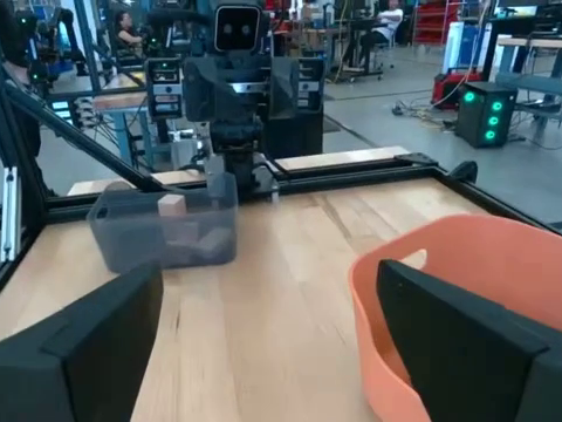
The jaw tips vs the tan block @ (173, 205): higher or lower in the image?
Lower.
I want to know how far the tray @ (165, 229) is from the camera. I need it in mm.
469
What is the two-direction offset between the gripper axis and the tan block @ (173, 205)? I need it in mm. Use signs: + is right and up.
[-108, -128]
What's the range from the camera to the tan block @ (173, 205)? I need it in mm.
534
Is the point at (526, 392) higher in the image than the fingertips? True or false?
False.
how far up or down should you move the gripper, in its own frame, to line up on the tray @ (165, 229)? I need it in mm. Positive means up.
-133
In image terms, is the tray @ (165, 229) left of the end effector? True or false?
True.
